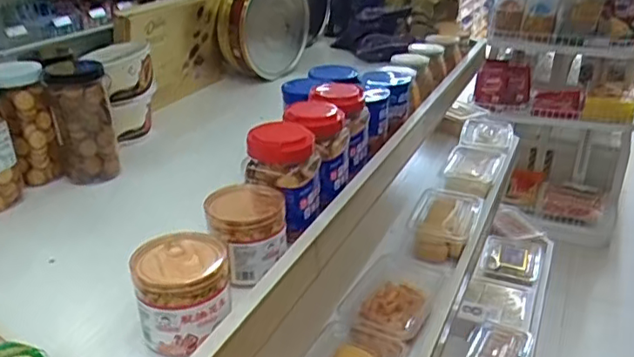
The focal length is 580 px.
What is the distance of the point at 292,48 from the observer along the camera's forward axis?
1867 millimetres

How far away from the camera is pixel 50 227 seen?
870 mm

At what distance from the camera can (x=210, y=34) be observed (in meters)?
1.597

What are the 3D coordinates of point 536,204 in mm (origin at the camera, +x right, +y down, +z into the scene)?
(1002, 118, 2650)

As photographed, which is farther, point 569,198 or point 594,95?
point 569,198

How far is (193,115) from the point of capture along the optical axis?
133.5 cm

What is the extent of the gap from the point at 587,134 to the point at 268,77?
150.8 cm

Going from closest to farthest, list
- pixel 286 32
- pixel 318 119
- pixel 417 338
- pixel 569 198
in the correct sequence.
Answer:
pixel 318 119 < pixel 417 338 < pixel 286 32 < pixel 569 198

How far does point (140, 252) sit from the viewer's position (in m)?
0.621

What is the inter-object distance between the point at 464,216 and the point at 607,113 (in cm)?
119.7

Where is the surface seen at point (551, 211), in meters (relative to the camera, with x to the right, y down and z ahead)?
(1.054, 0.147, 2.601)

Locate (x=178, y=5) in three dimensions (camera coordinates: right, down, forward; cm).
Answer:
(-33.8, -42.0, 140.8)

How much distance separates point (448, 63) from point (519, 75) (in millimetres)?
1184

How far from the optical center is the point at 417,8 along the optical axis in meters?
2.213

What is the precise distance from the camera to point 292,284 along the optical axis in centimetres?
72.4

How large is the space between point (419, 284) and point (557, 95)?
1519mm

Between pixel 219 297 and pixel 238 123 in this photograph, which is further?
pixel 238 123

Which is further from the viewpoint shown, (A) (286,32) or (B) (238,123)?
(A) (286,32)

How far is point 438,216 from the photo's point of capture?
1275mm

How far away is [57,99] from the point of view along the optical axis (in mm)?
959

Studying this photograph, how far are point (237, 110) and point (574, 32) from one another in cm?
133.7

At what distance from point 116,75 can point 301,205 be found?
592mm

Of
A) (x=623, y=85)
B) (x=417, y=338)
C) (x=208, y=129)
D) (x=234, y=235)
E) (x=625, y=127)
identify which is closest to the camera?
(x=234, y=235)
